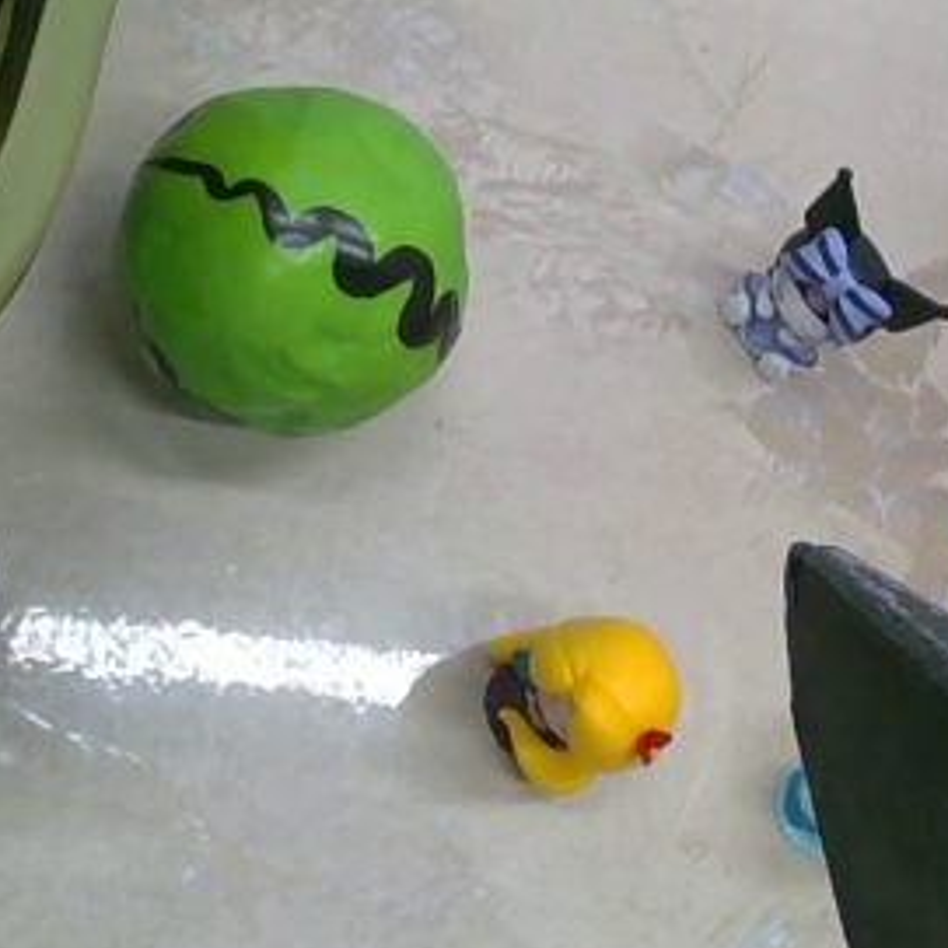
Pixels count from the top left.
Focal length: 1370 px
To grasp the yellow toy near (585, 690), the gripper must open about 3 centimetres.
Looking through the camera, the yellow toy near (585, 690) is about 30 centimetres away.
